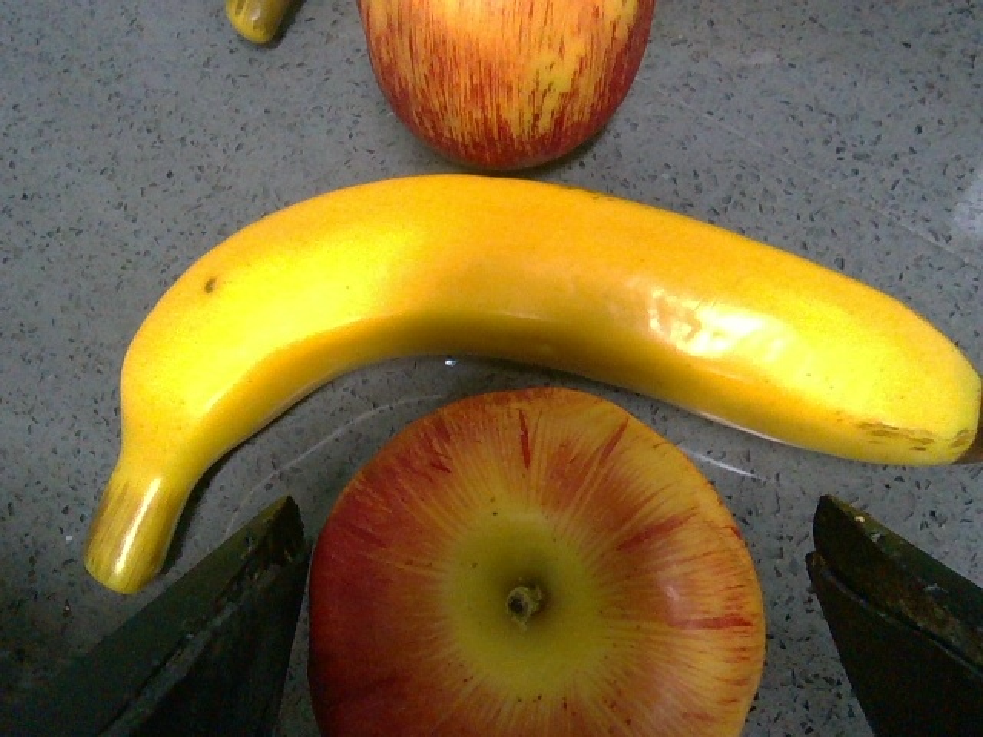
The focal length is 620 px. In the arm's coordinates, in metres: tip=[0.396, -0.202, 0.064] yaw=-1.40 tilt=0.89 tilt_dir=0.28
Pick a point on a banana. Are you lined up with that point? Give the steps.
Banana: pixel (622, 292)
Going straight down, the gripper lands at: (545, 507)
Gap right in the image ~ 0.016 m
Gap up in the image ~ 0.044 m
Image right, in the arm's axes = (cos(yaw), sin(yaw)) = (cos(-1.40), sin(-1.40)) = (0.170, -0.985)
Image up, in the arm's axes = (-sin(yaw), cos(yaw)) = (0.985, 0.170)
Move = gap right * image right + gap up * image up = 0.016 * (0.170, -0.985) + 0.044 * (0.985, 0.170) = (0.046, -0.008) m
Goal = tip + move = (0.396, -0.202) + (0.046, -0.008) = (0.442, -0.210) m
Distance to move = sqrt(0.046**2 + (-0.008)**2) = 0.047 m
Lined up (within 0.02 m)? 0.047 >= 0.02, so no
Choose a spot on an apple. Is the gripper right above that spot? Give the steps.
Apple: pixel (530, 568)
Going straight down, the gripper lands at: (545, 507)
Gap right in the image ~ -0.002 m
Gap up in the image ~ -0.011 m
Image right, in the arm's axes = (cos(yaw), sin(yaw)) = (cos(-1.40), sin(-1.40)) = (0.170, -0.985)
Image up, in the arm's axes = (-sin(yaw), cos(yaw)) = (0.985, 0.170)
Move = gap right * image right + gap up * image up = -0.002 * (0.170, -0.985) + (-0.011) * (0.985, 0.170) = (-0.011, 0.000) m
Goal = tip + move = (0.396, -0.202) + (-0.011, 0.000) = (0.385, -0.202) m
Distance to move = sqrt((-0.011)**2 + 0.000**2) = 0.011 m
Lined up (within 0.02 m)? 0.011 < 0.02, so yes
